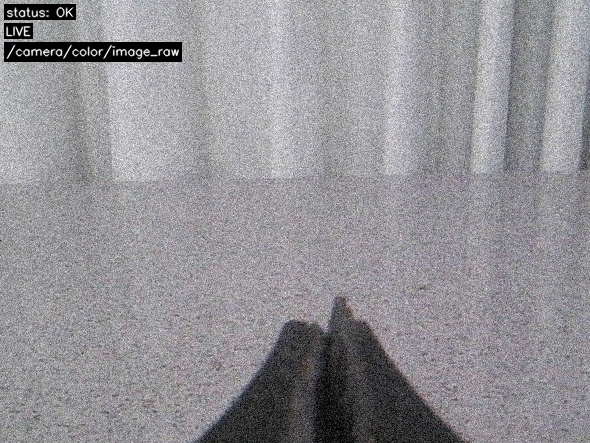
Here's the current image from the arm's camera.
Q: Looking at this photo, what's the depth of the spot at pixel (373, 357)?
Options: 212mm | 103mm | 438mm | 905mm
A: 103mm
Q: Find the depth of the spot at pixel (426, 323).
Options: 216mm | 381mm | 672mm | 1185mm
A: 381mm
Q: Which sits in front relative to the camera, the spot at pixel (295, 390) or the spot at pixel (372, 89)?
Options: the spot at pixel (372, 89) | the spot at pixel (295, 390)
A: the spot at pixel (295, 390)
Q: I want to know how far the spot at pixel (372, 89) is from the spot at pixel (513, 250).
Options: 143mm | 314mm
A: 314mm
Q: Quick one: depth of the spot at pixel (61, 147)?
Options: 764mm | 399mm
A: 764mm
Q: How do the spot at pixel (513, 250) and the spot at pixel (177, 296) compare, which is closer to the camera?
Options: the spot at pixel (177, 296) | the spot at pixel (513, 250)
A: the spot at pixel (177, 296)
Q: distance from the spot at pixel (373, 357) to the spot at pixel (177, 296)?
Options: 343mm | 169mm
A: 343mm
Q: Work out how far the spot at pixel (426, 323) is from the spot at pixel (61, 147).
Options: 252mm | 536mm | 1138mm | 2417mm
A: 536mm
